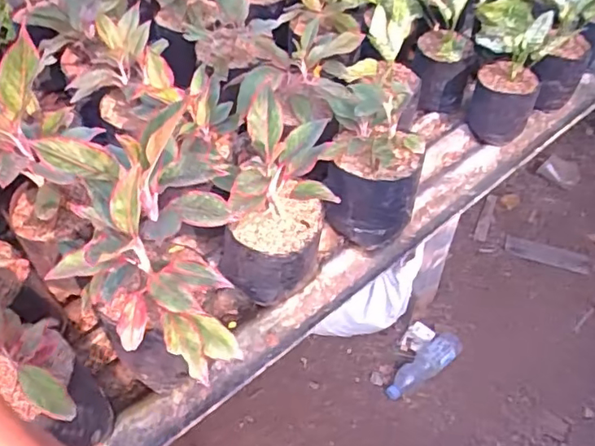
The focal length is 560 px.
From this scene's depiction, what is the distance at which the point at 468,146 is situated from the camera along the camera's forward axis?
43.89 inches

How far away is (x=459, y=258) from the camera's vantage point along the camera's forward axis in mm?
1597

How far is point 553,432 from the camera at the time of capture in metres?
1.29

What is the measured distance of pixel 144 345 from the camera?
735 mm

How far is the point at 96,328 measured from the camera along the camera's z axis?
894 millimetres

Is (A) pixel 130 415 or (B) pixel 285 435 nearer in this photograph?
(A) pixel 130 415

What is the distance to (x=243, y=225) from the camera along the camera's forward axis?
80.9cm

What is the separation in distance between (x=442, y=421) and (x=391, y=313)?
292mm

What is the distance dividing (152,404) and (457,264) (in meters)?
1.03

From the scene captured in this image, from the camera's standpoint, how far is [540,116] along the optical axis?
112.5 cm

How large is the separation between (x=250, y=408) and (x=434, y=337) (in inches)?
19.37

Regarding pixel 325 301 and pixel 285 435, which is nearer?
pixel 325 301

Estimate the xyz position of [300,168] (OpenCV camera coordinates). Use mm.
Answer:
(4, -77, 787)

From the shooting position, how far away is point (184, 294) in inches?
23.37

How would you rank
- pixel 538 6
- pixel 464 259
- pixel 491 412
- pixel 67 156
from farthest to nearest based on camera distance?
1. pixel 464 259
2. pixel 491 412
3. pixel 538 6
4. pixel 67 156

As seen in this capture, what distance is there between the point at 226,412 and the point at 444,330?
60.2 cm

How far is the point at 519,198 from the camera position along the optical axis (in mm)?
1649

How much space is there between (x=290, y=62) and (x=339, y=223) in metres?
0.29

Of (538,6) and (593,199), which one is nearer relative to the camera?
(538,6)

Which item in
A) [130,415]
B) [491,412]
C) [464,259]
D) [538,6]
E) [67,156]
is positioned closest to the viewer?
[67,156]

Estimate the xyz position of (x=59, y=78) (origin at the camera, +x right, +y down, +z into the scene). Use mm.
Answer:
(-510, -310, 1170)

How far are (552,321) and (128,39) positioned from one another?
1211 mm

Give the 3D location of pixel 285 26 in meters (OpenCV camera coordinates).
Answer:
(-0.024, -0.371, 1.052)
